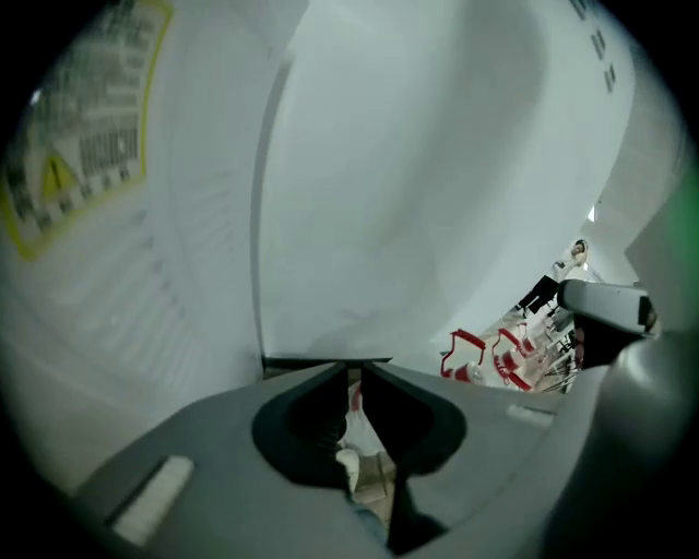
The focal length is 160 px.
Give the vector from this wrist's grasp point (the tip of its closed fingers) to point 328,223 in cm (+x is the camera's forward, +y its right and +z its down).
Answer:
(11.0, -4.3, -13.1)

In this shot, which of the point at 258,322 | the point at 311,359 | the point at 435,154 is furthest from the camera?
the point at 311,359

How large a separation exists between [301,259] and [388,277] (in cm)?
16.3

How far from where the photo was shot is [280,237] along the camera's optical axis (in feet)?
0.72

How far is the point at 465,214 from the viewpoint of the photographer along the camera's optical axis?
0.24m

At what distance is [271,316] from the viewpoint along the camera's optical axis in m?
0.34

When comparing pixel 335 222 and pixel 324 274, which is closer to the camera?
pixel 335 222

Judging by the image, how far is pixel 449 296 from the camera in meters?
0.40

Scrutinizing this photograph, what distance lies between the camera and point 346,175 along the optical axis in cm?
17.9

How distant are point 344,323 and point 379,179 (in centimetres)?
32.3

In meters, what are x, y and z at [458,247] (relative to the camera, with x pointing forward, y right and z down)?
(0.288, 0.204, -0.062)

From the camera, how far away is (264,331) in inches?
14.76

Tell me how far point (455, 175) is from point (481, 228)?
132mm

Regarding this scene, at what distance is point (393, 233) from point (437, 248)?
9.9 cm

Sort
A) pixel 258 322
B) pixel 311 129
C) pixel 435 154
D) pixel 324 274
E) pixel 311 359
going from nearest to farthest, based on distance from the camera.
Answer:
pixel 311 129
pixel 435 154
pixel 324 274
pixel 258 322
pixel 311 359

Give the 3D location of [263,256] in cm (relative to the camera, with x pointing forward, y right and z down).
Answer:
(23.4, -13.7, -3.5)

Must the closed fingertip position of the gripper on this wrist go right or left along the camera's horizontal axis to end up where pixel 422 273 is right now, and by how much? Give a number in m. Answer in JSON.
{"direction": "right", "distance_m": 0.132}

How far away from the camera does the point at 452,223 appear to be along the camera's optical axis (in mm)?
248

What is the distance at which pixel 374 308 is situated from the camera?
0.38 metres

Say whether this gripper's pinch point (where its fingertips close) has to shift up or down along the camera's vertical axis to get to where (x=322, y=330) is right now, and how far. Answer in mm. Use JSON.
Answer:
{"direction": "down", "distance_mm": 78}

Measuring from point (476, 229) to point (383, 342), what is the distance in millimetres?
416

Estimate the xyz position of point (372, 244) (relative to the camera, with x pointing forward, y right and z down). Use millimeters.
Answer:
(255, 31, -55)

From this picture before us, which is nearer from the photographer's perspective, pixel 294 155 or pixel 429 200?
pixel 294 155

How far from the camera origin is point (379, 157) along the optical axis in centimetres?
17.0

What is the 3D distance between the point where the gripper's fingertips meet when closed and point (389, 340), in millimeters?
441

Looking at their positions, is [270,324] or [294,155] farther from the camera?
[270,324]

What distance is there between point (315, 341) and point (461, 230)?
442 millimetres
